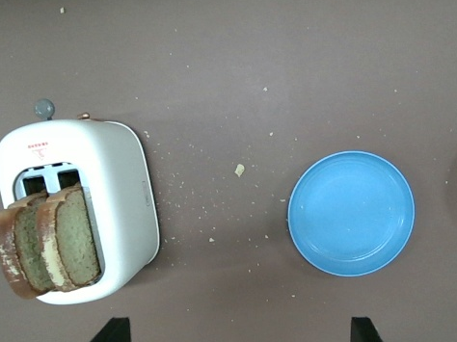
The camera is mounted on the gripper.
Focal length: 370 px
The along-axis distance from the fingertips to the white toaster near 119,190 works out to 11.8 inches.
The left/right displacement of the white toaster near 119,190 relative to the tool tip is 6.7 inches to the left.
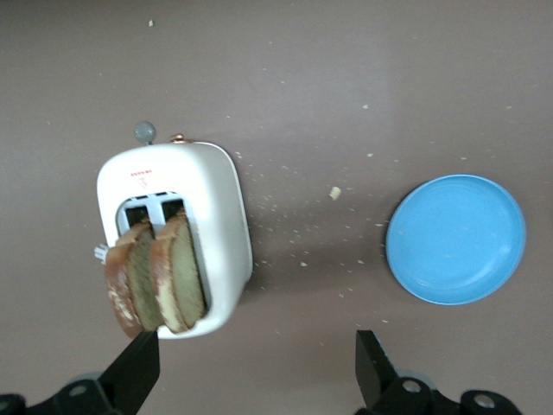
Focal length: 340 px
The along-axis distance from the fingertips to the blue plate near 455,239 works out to 13.5 inches.
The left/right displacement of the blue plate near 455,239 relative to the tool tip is 11.0 inches to the right.
